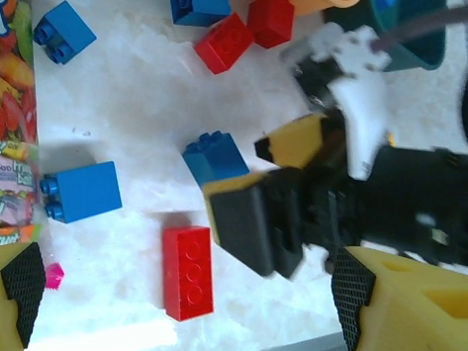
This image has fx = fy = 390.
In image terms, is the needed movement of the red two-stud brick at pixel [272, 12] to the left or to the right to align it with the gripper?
left
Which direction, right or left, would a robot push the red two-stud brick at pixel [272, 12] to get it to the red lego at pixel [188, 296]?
left
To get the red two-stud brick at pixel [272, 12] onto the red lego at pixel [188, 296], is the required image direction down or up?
down
